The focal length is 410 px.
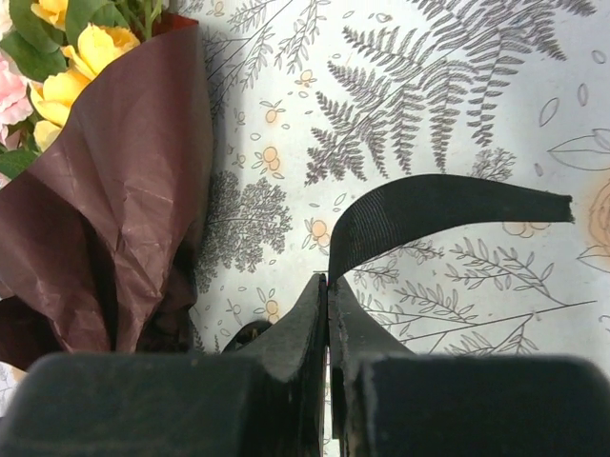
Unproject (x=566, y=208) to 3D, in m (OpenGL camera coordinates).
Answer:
(0.108, 0.008, -0.163)

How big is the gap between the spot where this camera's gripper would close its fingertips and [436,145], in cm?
9.5

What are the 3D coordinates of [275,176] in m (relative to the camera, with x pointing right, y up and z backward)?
(-0.018, 0.032, -0.259)

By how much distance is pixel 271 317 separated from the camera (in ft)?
0.857

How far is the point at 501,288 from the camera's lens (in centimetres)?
17.8

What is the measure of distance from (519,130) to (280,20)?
16.2 centimetres

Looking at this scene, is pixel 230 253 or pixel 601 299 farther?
pixel 230 253

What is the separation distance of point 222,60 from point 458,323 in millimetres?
229

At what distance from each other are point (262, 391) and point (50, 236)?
0.843 feet

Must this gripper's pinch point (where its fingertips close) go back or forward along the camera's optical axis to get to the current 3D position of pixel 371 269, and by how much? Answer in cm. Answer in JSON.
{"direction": "forward", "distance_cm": 7.0}

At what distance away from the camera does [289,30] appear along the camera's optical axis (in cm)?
25.3

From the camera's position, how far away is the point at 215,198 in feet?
0.958

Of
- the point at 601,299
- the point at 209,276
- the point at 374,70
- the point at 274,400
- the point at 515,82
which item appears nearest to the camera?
the point at 274,400

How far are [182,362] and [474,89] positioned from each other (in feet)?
0.627

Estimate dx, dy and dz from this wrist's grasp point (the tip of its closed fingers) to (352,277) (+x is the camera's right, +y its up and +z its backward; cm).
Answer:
(1.7, -0.7, -7.6)

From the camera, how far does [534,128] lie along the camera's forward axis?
0.170 metres

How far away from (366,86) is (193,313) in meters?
0.200

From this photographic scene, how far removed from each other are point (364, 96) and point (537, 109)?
0.087 meters

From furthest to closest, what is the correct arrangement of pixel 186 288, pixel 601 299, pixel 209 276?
pixel 209 276 → pixel 186 288 → pixel 601 299

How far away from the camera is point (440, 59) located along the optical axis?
195mm

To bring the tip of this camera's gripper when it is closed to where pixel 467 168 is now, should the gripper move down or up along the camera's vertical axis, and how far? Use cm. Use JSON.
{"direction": "up", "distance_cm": 4.8}

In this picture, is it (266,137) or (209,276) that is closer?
(266,137)

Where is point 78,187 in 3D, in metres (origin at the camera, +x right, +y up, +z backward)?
(-0.131, 0.024, -0.248)

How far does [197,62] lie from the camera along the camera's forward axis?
0.242 m

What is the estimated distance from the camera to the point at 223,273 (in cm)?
28.7

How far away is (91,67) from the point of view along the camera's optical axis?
248 mm
